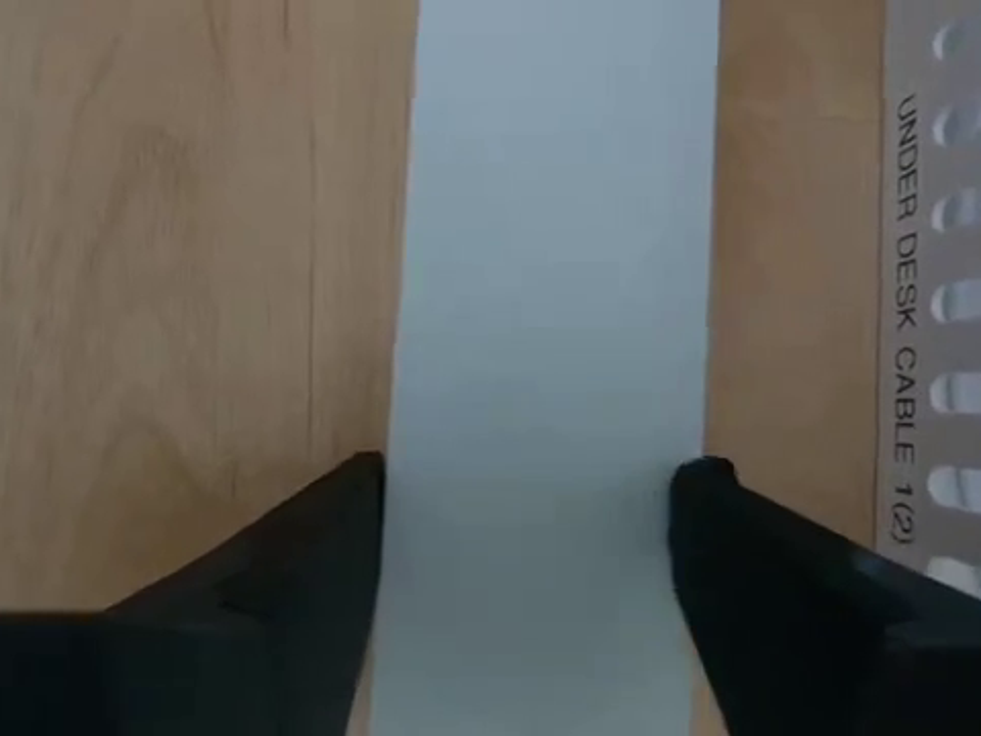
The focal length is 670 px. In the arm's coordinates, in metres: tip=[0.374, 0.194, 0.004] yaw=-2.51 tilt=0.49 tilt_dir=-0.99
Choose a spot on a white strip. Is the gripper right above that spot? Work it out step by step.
White strip: at (548, 389)
Spot straight below the gripper: (524, 483)
Error right in the picture ≈ 0.003 m
Error up in the picture ≈ 0.015 m
Picture right, in the arm's axes = (cos(yaw), sin(yaw)) = (cos(-2.51), sin(-2.51)) = (-0.807, -0.590)
Picture up, in the arm's axes = (-sin(yaw), cos(yaw)) = (0.590, -0.807)
Move = error right × picture right + error up × picture up = 0.003 × (-0.807, -0.590) + 0.015 × (0.590, -0.807) = (0.006, -0.014) m
Target = tip + move = (0.374, 0.194) + (0.006, -0.014) = (0.380, 0.180) m
Distance to move = √(0.006² + (-0.014)²) = 0.015 m
Lined up (within 0.02 m)? 0.015 < 0.02, so yes
